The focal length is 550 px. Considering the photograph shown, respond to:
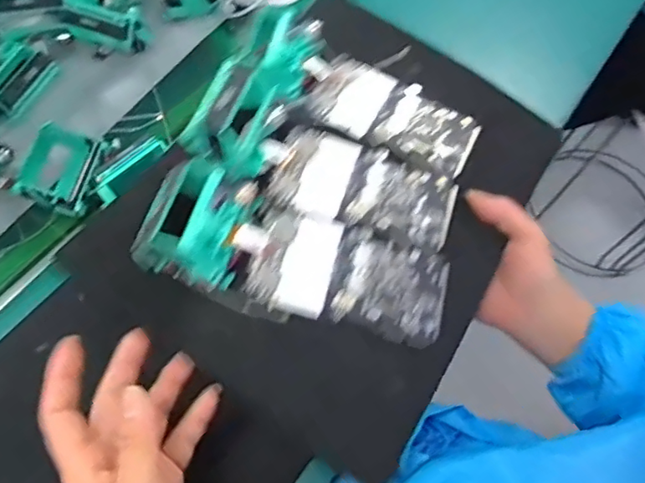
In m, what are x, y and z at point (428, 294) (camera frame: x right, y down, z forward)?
(0.071, 0.036, 0.378)

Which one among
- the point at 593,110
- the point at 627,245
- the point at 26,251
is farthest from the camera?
the point at 627,245

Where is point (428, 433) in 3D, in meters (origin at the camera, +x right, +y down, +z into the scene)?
(0.089, 0.162, 0.472)

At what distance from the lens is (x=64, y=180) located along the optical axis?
1.612ft

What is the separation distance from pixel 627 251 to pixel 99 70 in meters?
1.443

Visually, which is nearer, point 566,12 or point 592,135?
point 566,12

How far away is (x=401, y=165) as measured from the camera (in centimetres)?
41.7

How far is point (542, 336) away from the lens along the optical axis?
43.8cm

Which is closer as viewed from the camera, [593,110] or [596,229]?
[593,110]

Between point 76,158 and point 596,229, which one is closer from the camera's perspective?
point 76,158

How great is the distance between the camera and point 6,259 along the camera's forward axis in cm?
46.0

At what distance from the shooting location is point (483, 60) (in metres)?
1.238

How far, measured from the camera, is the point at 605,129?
1.547 metres

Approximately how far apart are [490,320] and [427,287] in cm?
9.8

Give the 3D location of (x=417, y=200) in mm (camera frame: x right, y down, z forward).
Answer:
(69, -30, 408)

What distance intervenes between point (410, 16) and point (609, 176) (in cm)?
74.0

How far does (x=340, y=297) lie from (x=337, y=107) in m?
0.172

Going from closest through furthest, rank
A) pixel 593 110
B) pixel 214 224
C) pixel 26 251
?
pixel 214 224, pixel 26 251, pixel 593 110

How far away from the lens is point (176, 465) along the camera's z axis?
33.3 cm

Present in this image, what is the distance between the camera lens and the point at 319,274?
370 mm

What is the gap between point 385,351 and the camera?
1.183 feet

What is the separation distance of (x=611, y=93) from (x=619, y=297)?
0.843 metres

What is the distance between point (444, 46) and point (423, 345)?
1.063 meters
